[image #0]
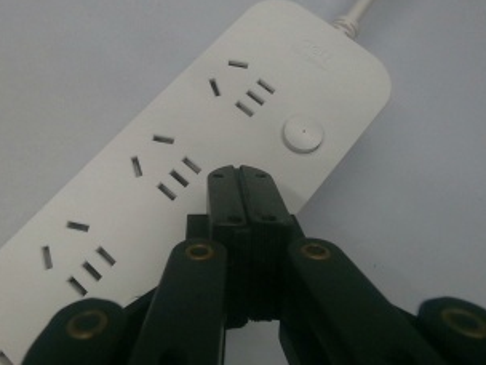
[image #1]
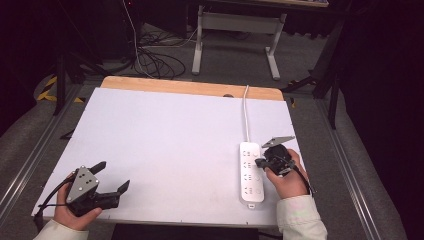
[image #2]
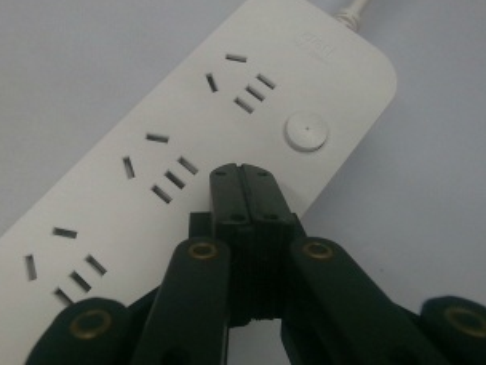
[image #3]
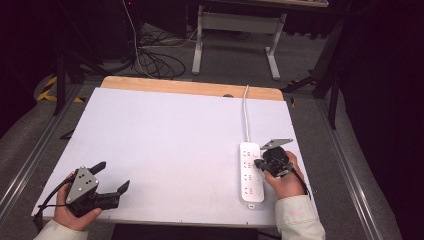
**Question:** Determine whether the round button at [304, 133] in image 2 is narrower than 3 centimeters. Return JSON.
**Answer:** {"estimate": true}

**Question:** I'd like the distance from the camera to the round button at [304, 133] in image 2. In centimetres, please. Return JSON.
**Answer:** {"estimate_cm": 11.6}

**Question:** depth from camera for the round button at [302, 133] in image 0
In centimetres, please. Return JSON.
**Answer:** {"estimate_cm": 12.4}

